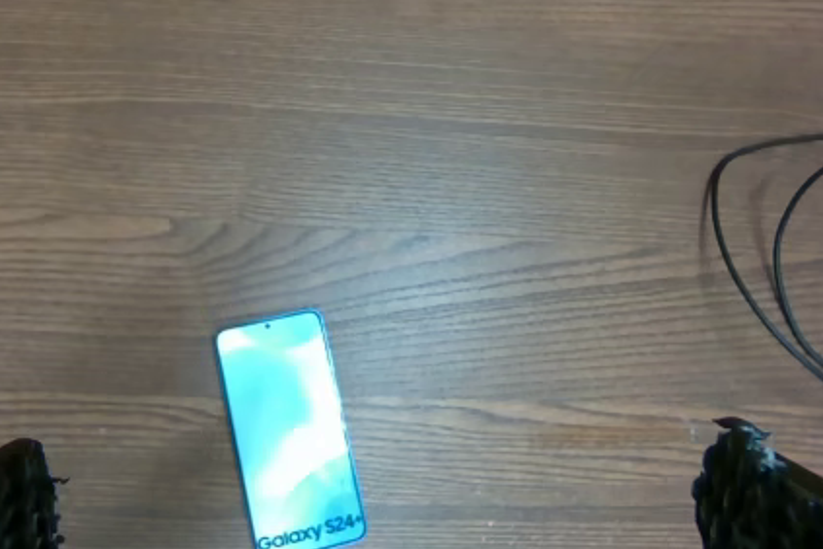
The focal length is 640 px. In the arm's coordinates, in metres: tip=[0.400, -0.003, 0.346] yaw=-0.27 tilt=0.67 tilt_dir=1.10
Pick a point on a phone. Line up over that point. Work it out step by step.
Phone: pixel (281, 386)
Going straight down, the gripper lands at: (277, 396)
Offset right in the image ≈ 0.003 m
Offset up in the image ≈ 0.007 m
Image right, in the arm's axes = (cos(yaw), sin(yaw)) = (cos(-0.27), sin(-0.27)) = (0.964, -0.267)
Image up, in the arm's axes = (-sin(yaw), cos(yaw)) = (0.267, 0.964)
Move = offset right × image right + offset up × image up = 0.003 × (0.964, -0.267) + 0.007 × (0.267, 0.964) = (0.005, 0.006) m
New position = tip + move = (0.400, -0.003) + (0.005, 0.006) = (0.405, 0.003) m
Length of the move = √(0.005² + 0.006²) = 0.008 m
Lined up to begin with (within 0.02 m)? 0.008 < 0.02, so yes
